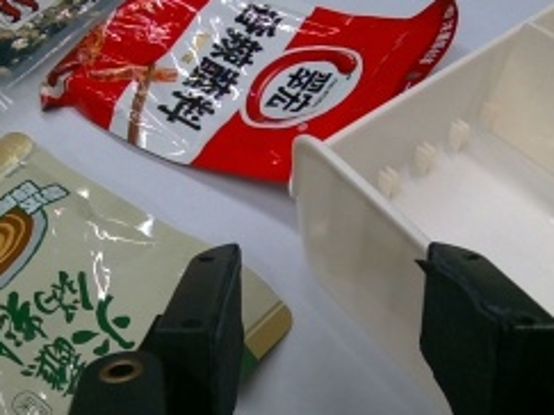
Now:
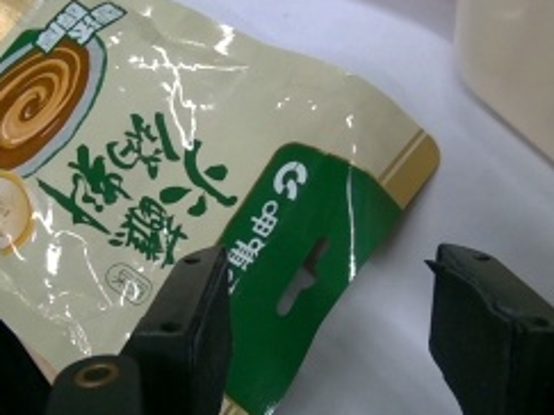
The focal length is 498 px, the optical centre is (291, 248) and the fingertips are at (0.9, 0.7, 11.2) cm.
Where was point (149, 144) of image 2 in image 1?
[70, 295]
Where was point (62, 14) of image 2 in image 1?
[17, 190]
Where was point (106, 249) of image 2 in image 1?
[17, 378]
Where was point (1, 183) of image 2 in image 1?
out of view
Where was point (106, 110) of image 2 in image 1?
[39, 266]
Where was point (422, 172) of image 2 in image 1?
[278, 332]
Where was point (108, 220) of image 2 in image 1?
[24, 353]
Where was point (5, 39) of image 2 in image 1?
out of view
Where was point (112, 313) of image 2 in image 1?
out of view
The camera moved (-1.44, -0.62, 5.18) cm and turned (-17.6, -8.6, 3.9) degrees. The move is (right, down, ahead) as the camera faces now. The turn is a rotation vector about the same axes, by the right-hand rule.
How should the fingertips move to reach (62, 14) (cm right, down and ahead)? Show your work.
Same point in image 1: (17, 190)
Lens distortion: small
Without the rotation = (17, 190) rotated by (17.6, 8.6, -3.9) degrees = (82, 51)
Parallax in y = 51 - 14 = 37 px
Pixels from centre = 51 - 248 = -197 px
Depth = (focal length * move down - pixels from centre * move ahead) / parallax = (498 * (-0.62) - (-197) * 5.18) / 37 = (-308.76 - (-1020.46)) / 37 = 711.7 / 37 = 19.2 cm
Right of the camera = (x - centre x) * depth / focal length = (62 - 291) * 19.2 / 498 = -8.8 cm
Down from the camera = (y - centre y) * depth / focal length = (14 - 248) * 19.2 / 498 = -9.0 cm
From the fingertips = (right, down, depth) - fingertips = (-8.8, -9.0, 19.2) - (0.9, 0.7, 11.2) = (-9.7, -9.7, 8.0) cm
Would the fingertips close on that exact spot? no
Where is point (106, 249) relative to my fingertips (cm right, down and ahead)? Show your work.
Same point in image 1: (17, 378)
Lens distortion: small, but the point shifts too little to triangulate reliably
Estimated depth ≈ 15.9 cm
Right of the camera = (x - centre x) * depth / focal length = (106 - 291) * 15.9 / 498 = -5.9 cm
Down from the camera = (y - centre y) * depth / focal length = (249 - 248) * 15.9 / 498 = 0.0 cm
From the fingertips = (right, down, depth) - fingertips = (-5.9, 0.0, 15.9) - (0.9, 0.7, 11.2) = (-6.8, -0.7, 4.7) cm
Would the fingertips close on that exact spot? no
